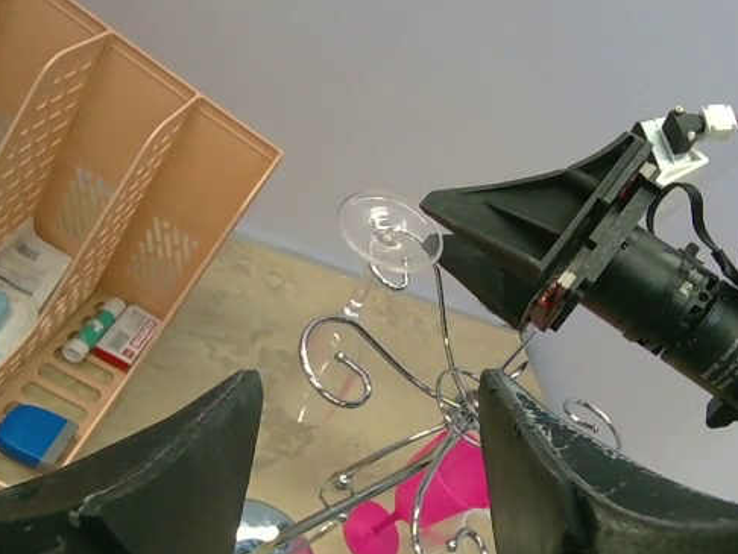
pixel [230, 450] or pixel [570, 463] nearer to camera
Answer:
Pixel [570, 463]
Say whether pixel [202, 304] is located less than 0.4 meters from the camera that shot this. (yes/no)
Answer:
No
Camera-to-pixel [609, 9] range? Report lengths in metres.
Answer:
0.696 meters
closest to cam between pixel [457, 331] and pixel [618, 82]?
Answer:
Pixel [618, 82]
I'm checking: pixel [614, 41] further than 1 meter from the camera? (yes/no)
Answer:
No
